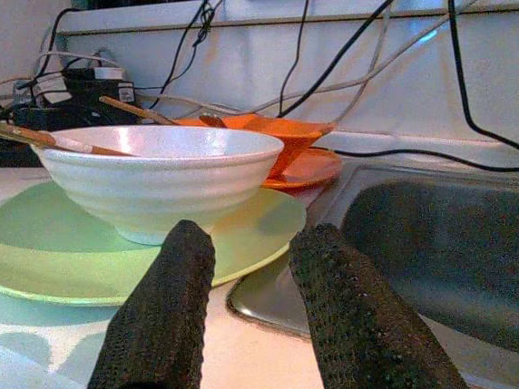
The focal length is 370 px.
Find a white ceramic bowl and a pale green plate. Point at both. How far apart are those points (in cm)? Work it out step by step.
White ceramic bowl: pixel (196, 174), depth ≈ 18.7 cm
Pale green plate: pixel (39, 248), depth ≈ 21.8 cm
Difference across the image ≈ 10.4 cm
Depth difference = 21.8 − 18.7 = 3.1 cm
Straight-line distance = √(difference across the image² + depth difference²) = √(10.4² + 3.1²) = 10.9 cm
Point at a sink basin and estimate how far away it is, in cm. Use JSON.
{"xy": [448, 208], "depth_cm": 44.6}
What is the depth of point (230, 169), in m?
0.192
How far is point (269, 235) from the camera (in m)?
0.238
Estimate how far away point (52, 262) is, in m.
0.206
